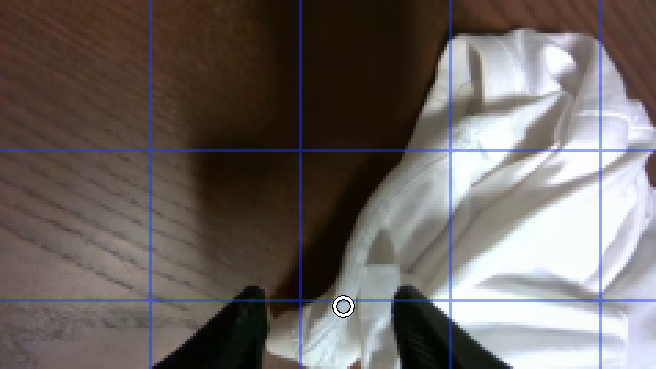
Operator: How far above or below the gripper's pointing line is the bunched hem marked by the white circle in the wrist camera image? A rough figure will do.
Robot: 2 cm down.
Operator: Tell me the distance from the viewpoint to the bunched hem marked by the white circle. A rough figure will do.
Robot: 12 cm.
